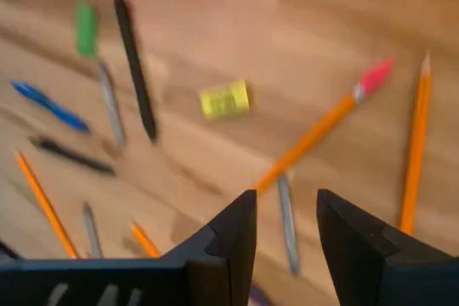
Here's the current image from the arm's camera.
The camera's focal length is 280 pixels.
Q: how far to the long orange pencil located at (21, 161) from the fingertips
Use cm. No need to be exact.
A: 43 centimeters.
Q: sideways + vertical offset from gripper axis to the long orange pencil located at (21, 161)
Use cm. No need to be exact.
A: Left: 34 centimeters; down: 8 centimeters.
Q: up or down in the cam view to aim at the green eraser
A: Up.
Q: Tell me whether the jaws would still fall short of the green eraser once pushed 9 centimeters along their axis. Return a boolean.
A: True
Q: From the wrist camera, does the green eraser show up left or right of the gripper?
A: Left.
